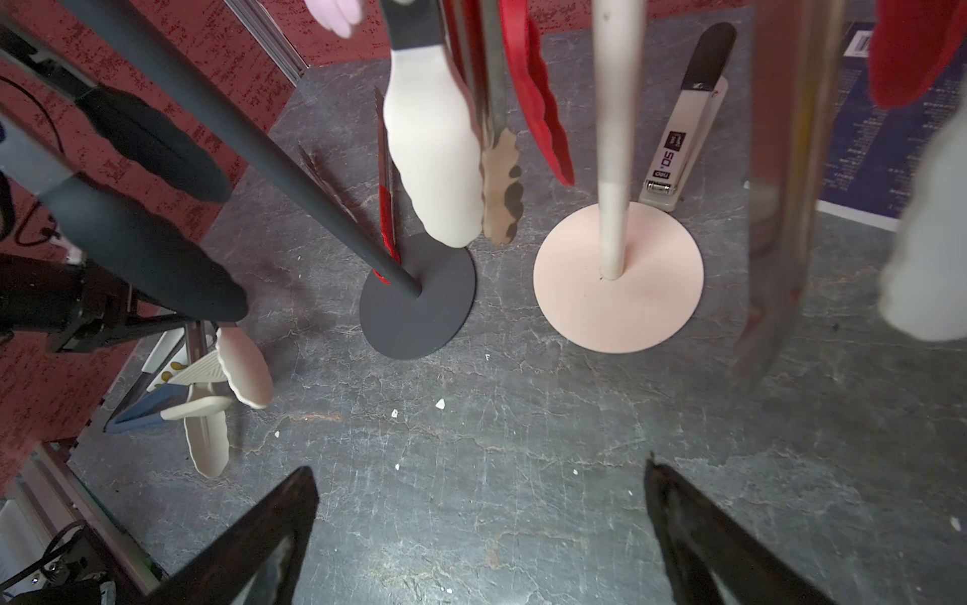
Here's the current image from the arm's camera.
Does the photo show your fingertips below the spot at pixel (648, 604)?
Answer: no
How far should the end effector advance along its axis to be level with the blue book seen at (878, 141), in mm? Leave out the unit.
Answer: 227
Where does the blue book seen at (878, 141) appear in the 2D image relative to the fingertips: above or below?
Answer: above
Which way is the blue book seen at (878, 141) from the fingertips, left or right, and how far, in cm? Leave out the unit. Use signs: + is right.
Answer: 31
